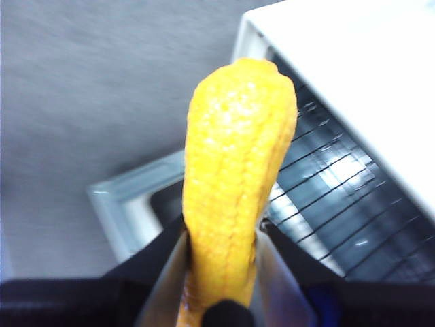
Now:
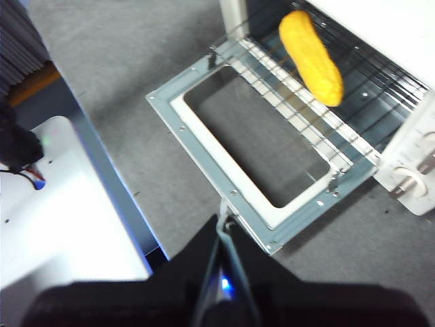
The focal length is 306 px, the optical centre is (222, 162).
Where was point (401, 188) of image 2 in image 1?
out of view
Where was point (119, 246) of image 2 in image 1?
out of view
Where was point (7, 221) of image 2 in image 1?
out of view
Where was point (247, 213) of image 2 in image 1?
out of view
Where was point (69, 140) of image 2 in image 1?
out of view
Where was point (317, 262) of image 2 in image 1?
out of view
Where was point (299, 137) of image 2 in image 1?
hidden
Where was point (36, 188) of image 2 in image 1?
out of view
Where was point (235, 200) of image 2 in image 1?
out of view
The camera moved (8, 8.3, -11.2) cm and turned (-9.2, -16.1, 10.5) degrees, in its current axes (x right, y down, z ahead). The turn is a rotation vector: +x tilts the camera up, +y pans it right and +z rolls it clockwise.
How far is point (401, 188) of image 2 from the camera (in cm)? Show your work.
Match in image 1: out of view, so can't triangulate
Depth by eye ≈ 30.8 cm
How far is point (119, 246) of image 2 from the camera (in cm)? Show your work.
Match in image 1: out of view, so can't triangulate
Depth by eye ≈ 41.7 cm
